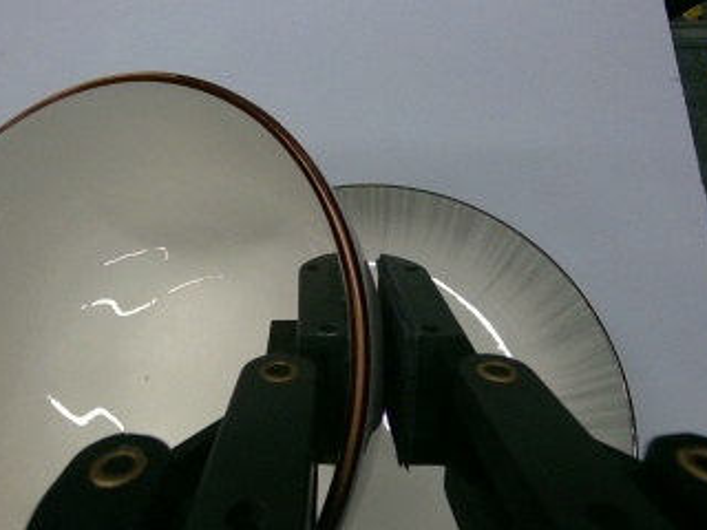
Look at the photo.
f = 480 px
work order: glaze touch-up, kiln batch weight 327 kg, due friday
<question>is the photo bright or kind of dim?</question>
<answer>it's kind of dim, with a few bright reflections on the shiny surfaces.</answer>
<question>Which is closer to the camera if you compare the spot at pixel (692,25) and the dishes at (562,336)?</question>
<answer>The dishes at (562,336).</answer>
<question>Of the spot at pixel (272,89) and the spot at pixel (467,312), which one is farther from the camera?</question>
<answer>The spot at pixel (272,89).</answer>
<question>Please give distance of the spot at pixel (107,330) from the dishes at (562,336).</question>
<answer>About 16.1 cm.</answer>
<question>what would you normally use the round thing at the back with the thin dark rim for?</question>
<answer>it looks like a plate, so it's normally used for serving food.</answer>
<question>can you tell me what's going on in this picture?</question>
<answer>a dark gripper has its jaws on either side of the edge of a whitish bowl with a brown rim, with a pale plate behind it on a light surface.</answer>
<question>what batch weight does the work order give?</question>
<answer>the work order gives a batch weight of 327 kg.</answer>
